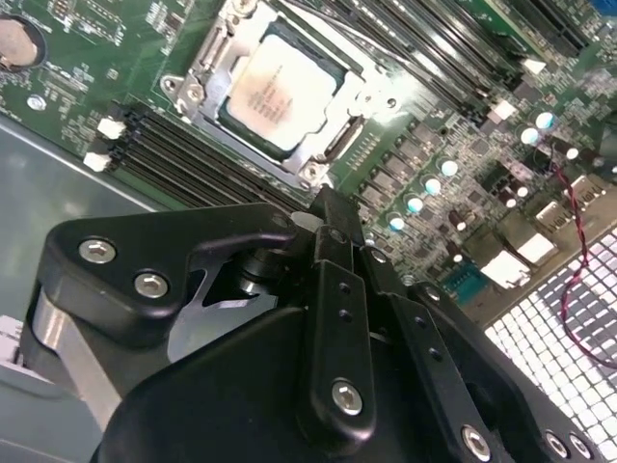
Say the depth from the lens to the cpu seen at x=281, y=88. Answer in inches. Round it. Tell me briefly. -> Looks like 7 inches.
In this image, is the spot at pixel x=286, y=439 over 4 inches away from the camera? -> no
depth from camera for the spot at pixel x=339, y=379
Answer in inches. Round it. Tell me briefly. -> The camera is 3 inches from the spot at pixel x=339, y=379.
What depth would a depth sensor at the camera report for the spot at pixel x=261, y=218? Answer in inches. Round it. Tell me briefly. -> Close to 4 inches.
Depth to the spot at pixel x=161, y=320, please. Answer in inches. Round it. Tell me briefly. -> Looks like 3 inches.
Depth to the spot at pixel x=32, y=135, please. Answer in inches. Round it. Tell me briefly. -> Around 8 inches.
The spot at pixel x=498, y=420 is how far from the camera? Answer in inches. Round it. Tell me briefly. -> Roughly 4 inches from the viewpoint.
